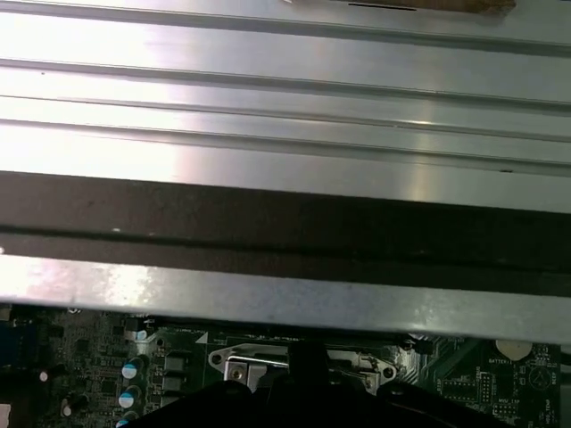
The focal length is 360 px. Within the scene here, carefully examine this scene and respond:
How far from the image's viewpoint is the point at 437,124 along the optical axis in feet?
0.74

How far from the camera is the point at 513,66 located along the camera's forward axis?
0.748ft

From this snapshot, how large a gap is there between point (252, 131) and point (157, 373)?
153 mm

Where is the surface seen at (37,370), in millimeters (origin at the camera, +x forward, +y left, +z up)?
(192, 135, -84)

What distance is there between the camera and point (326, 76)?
8.99 inches

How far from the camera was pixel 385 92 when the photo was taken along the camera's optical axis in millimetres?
229

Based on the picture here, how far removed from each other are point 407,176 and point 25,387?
24.5cm

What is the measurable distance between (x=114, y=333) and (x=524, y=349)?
0.732 feet

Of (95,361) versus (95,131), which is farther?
(95,131)

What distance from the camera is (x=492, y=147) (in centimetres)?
22.8

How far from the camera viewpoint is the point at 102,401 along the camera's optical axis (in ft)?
0.63

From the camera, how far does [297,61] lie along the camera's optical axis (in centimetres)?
22.9

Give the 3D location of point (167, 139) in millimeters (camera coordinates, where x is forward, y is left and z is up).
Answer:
(230, 76, 51)

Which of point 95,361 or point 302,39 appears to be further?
point 302,39

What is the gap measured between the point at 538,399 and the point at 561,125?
168 millimetres

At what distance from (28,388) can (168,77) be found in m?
0.19

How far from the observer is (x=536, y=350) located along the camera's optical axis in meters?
0.20

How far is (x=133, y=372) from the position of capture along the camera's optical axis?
184 millimetres

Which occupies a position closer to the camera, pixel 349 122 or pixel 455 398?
pixel 455 398

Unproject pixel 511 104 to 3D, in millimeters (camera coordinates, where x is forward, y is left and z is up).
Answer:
(228, -148, 73)
